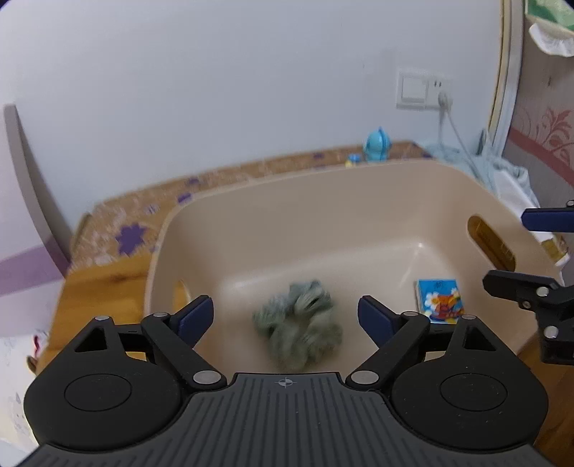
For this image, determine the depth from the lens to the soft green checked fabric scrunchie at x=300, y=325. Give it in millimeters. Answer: 231 millimeters
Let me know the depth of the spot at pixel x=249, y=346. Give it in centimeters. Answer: 24.0 centimeters
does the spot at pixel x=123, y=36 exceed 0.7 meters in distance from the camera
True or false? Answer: false
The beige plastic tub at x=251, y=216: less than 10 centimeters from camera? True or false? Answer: false
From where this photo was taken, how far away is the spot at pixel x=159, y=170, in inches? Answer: 18.9 inches
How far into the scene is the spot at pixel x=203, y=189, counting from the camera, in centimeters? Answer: 45.9 centimeters
